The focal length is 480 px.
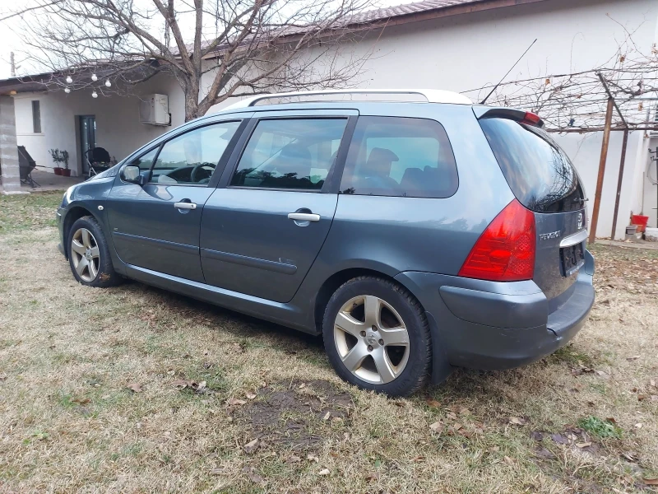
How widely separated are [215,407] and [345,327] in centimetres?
85

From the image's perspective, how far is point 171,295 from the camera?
455cm

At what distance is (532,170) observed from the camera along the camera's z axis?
256 centimetres

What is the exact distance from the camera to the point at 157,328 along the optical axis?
12.2 ft

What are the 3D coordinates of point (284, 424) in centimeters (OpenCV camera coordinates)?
(-23, 91, 250)

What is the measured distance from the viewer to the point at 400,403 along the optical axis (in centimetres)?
268

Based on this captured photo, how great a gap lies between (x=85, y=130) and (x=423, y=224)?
60.1ft

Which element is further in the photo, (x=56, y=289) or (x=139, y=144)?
(x=139, y=144)

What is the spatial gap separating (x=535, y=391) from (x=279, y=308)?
167 centimetres

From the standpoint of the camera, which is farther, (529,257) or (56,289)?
(56,289)

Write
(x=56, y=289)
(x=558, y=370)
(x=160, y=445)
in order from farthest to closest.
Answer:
(x=56, y=289), (x=558, y=370), (x=160, y=445)

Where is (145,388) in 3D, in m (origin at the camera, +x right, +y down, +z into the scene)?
(-1.07, 0.82, 2.82)

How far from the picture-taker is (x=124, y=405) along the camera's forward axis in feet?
8.59

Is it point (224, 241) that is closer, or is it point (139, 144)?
point (224, 241)

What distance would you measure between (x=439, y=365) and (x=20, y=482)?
1983 mm

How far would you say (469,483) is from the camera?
6.95ft

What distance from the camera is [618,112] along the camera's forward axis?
7.38 m

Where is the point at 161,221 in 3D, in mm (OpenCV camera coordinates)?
(-1310, -203, 3793)

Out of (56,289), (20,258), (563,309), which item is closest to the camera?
(563,309)

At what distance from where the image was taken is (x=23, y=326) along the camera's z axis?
361 cm

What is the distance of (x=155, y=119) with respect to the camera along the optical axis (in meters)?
13.2

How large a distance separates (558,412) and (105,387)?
8.47ft

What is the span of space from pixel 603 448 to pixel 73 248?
15.0 ft
